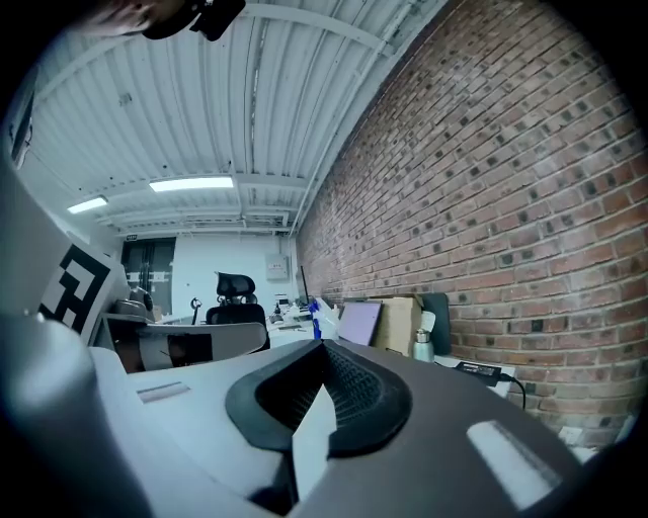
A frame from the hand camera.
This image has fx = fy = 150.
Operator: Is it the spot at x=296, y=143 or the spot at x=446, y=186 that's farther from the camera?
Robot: spot at x=296, y=143
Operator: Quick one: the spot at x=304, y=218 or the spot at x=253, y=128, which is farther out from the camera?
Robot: spot at x=304, y=218
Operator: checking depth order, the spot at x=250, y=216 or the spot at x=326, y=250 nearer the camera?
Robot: spot at x=326, y=250
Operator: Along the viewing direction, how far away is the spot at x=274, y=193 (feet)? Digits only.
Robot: 8.2
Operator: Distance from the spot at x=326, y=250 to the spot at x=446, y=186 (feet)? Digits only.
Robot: 4.5
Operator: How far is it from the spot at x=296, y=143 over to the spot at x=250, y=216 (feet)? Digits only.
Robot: 5.9
